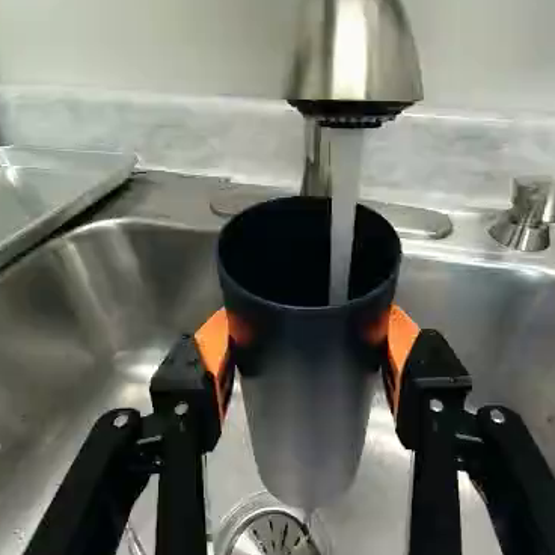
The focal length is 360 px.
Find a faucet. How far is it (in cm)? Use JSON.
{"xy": [355, 35], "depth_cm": 12.0}
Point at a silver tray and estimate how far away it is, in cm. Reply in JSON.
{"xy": [14, 199], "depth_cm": 43.4}
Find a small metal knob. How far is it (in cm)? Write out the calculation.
Pixel: (531, 211)
Endpoints: (514, 249), (541, 177)
Span in pixels = √((541 − 514)² + (249 − 177)²) = 77 px
Actual span ≈ 6.8 cm
Distance from the camera = focal length × actual span / span in pixels = 360 × 6.8 / 77 = 31.8 cm
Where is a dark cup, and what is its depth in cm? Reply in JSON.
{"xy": [303, 403], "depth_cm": 13.5}
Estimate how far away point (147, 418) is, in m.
0.126
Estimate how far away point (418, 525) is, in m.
0.090
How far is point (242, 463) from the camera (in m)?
0.381
